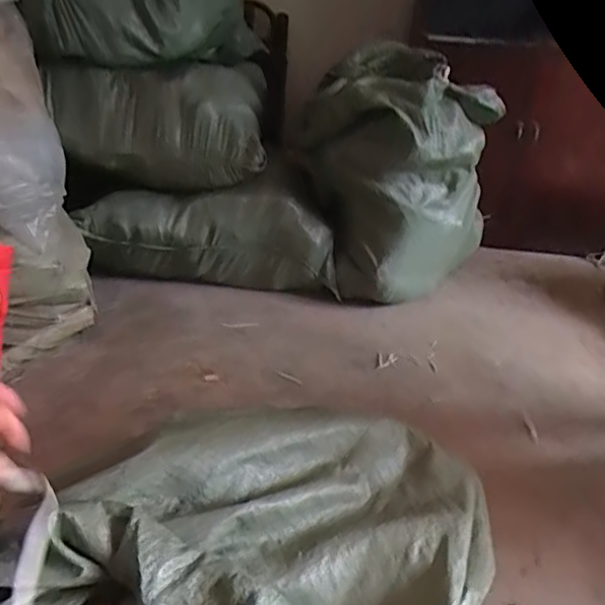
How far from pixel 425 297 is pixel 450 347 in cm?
27.8

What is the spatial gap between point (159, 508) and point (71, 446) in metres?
0.49

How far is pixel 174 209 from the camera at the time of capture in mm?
1601

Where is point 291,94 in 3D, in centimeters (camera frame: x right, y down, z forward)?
(-4.2, -82.2, 229.7)

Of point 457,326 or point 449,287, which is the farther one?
point 449,287

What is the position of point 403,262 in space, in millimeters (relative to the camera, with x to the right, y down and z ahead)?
(303, -120, 1738)

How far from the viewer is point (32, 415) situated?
1231 millimetres

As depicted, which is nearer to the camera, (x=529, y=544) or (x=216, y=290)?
(x=529, y=544)

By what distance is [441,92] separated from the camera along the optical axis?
5.156 feet

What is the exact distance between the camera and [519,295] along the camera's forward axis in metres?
1.95

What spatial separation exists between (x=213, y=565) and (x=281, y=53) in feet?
7.31

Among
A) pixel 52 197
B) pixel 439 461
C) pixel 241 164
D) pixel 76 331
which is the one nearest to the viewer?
pixel 439 461

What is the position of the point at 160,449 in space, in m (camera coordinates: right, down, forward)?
(-0.207, 0.214, 0.846)

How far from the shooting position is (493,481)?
1135mm

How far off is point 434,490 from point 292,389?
49.2cm

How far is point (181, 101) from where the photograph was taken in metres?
1.55

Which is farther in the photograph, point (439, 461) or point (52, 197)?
point (52, 197)

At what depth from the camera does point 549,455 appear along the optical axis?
122.7cm

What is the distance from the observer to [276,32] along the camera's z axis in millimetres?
2330

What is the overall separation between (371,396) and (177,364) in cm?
48.4

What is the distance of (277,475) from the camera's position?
90.2 centimetres

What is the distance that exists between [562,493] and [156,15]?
1483 mm

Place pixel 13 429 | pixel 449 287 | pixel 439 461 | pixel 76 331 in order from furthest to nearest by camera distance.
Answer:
pixel 449 287 → pixel 76 331 → pixel 439 461 → pixel 13 429
